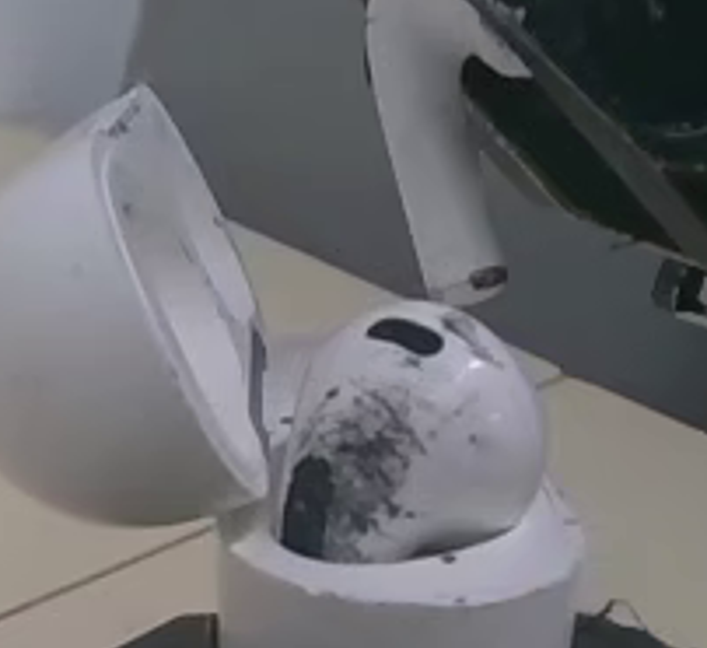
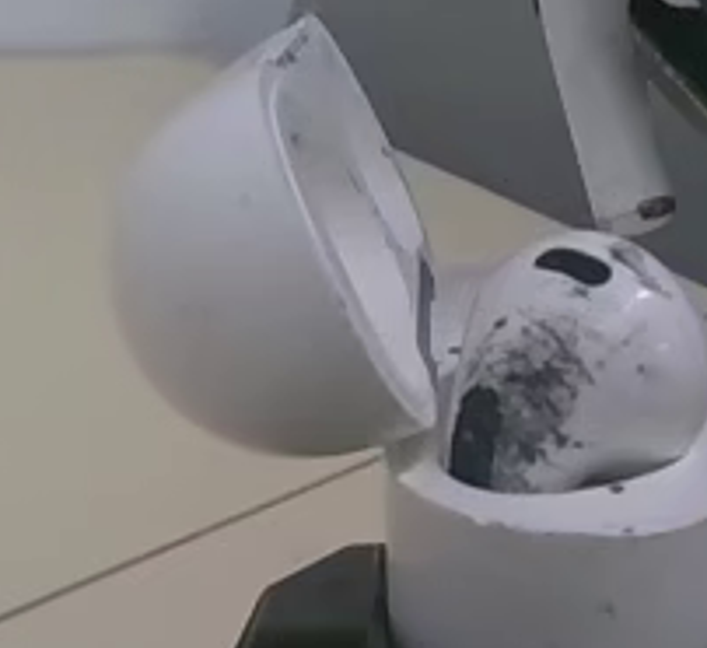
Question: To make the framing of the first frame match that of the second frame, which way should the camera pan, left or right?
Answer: left

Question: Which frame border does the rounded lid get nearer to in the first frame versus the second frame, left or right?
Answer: left

